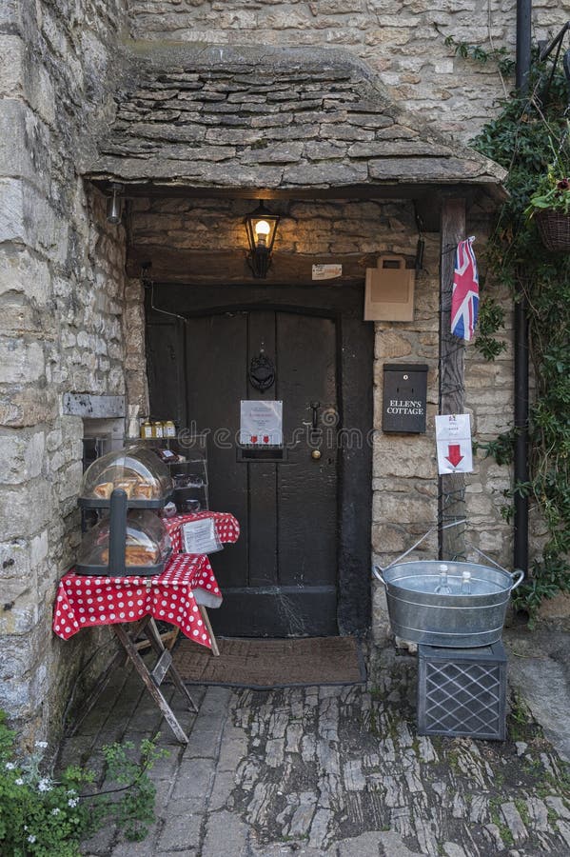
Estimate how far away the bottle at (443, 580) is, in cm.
336.1
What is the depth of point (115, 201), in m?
3.689
